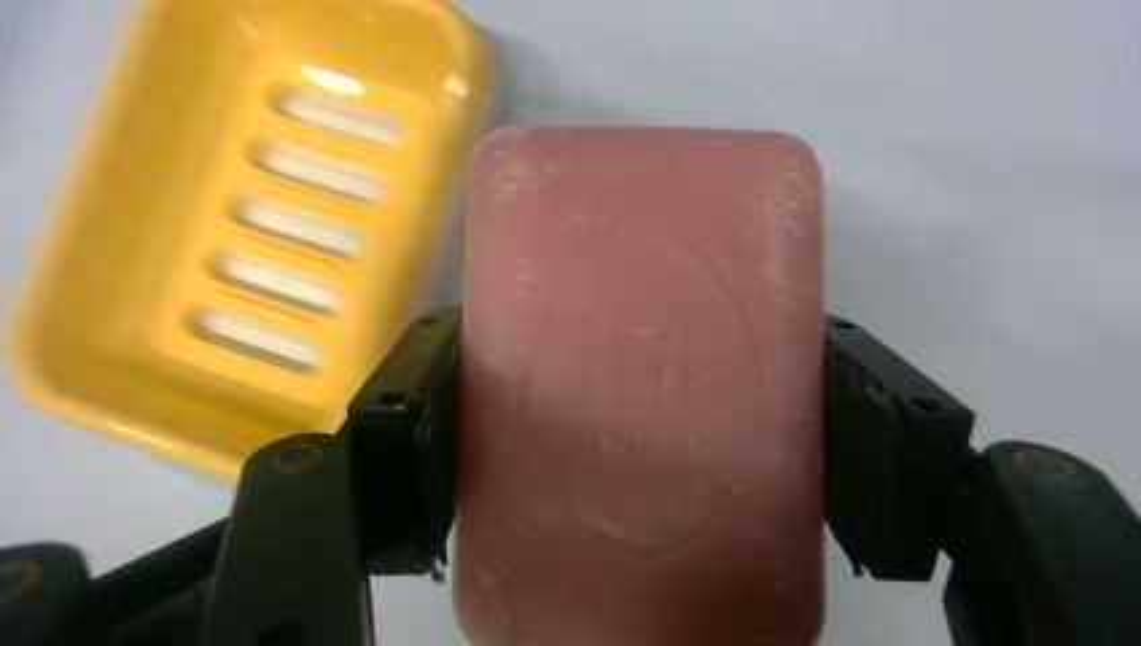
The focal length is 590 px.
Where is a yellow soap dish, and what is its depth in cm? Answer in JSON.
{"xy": [224, 283], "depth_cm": 16.8}
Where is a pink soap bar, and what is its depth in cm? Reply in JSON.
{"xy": [639, 526], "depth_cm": 6.9}
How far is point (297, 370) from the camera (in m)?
0.164
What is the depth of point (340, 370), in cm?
16.3
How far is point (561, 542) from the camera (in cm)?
7.0
